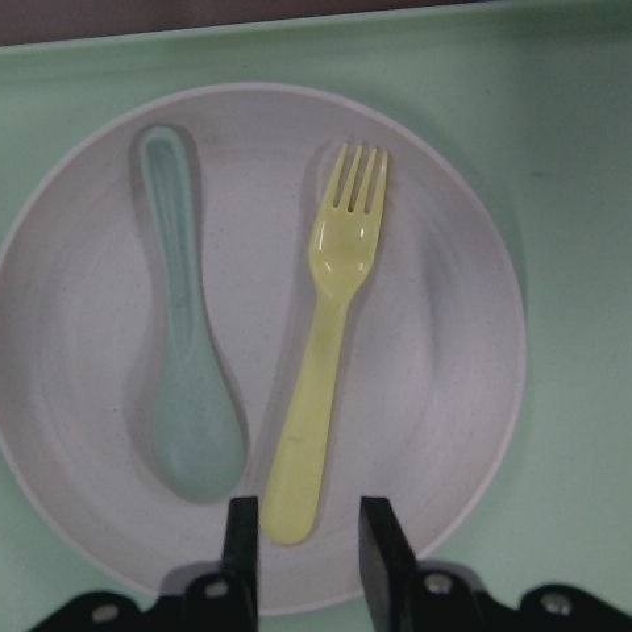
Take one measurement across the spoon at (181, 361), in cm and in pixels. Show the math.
True size ~ 14.3 cm
Opposite edges: (139, 148), (209, 501)
Apparent size = sqrt((209 - 139)**2 + (501 - 148)**2) = 360 px
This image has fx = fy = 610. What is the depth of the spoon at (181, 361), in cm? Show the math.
Depth = focal length * true size / apparent size = 610 * 14.3 / 360 = 24.2 cm
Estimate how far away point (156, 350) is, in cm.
24.5
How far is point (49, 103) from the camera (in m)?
0.231
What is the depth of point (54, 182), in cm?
21.2
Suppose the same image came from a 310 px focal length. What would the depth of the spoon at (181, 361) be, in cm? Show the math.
Depth = focal length * true size / apparent size = 310 * 14.3 / 360 = 12.3 cm
